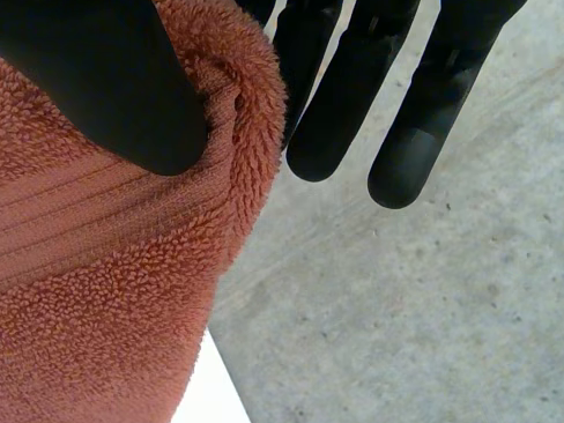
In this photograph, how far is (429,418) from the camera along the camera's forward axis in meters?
0.623

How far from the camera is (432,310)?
65.4 centimetres

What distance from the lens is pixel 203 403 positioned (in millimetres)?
621

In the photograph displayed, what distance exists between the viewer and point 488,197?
662 millimetres

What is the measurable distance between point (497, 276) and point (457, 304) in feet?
0.214

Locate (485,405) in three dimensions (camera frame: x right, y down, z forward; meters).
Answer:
(0.260, 0.247, 0.604)

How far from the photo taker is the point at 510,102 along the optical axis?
2.240 ft

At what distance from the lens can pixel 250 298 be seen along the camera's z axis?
29.78 inches

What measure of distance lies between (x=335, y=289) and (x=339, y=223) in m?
0.103

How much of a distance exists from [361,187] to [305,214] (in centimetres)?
9.9

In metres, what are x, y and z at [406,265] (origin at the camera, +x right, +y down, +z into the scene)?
(0.181, 0.078, 0.681)

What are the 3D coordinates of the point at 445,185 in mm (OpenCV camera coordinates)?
(242, -39, 688)

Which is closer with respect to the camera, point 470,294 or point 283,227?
point 470,294

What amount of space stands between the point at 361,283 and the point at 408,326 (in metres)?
0.089

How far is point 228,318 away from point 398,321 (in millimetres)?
273

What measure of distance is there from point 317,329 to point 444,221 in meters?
0.248

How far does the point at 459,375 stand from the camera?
24.55 inches

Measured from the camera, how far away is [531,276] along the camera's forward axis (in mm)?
621

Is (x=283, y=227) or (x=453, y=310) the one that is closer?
(x=453, y=310)

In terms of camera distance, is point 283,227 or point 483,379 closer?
point 483,379

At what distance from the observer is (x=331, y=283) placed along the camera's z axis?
0.714 metres
